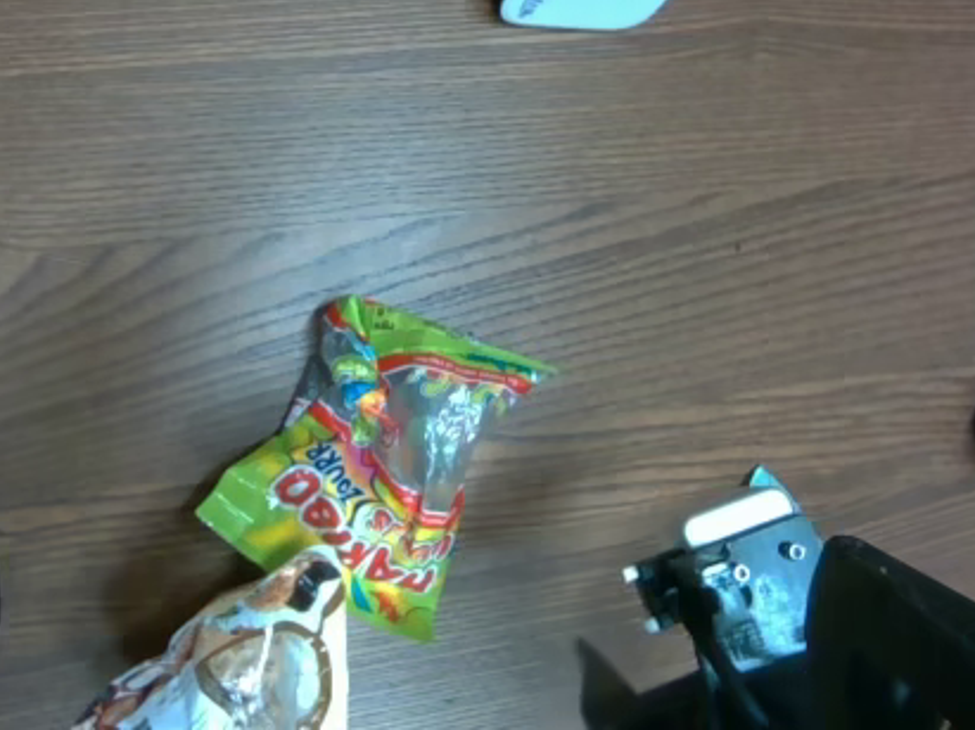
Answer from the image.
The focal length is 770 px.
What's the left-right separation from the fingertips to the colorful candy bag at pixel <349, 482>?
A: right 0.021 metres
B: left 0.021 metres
B

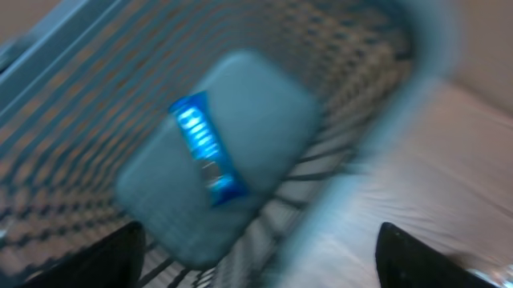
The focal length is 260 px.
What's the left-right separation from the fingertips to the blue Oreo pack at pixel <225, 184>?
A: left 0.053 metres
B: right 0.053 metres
A

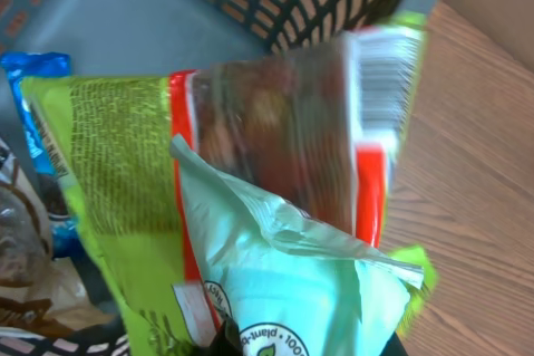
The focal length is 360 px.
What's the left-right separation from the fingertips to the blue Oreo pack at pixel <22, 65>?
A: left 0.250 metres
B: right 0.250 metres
A

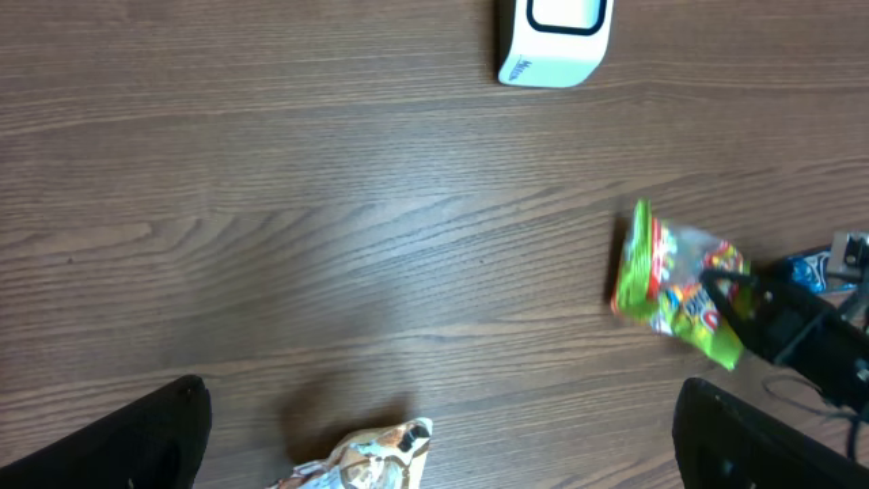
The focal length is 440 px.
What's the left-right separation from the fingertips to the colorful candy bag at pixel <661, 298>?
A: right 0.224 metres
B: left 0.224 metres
A

